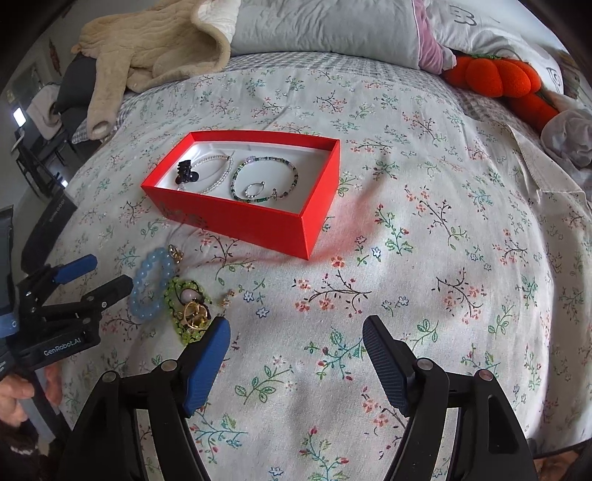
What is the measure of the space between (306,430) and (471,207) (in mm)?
272

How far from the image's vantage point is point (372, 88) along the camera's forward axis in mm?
300

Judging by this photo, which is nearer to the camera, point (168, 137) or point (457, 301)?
point (457, 301)

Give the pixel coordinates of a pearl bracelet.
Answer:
(218,174)

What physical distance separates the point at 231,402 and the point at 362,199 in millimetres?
209

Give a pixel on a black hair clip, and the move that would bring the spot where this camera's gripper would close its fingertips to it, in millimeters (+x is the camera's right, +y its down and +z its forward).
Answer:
[185, 171], offset (-110, -123, 63)

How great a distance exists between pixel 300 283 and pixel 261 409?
0.100m

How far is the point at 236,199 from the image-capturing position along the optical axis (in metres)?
0.180

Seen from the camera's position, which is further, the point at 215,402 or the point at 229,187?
the point at 229,187

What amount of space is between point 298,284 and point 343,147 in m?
0.180

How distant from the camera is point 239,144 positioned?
0.208 m

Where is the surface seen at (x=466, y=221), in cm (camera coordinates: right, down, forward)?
(18.3, -4.3, 19.4)

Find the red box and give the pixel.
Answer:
(259, 218)

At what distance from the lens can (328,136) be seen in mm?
264

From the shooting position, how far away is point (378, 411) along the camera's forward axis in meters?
0.129

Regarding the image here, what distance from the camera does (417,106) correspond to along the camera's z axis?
28.4 centimetres

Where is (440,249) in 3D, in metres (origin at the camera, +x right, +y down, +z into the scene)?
(0.134, -0.010, 0.183)

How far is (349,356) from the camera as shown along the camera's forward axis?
15.1 cm

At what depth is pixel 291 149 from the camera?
7.55 inches

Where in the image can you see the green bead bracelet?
(172, 300)

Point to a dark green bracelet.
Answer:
[264,180]

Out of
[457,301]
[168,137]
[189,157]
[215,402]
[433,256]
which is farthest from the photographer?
[168,137]
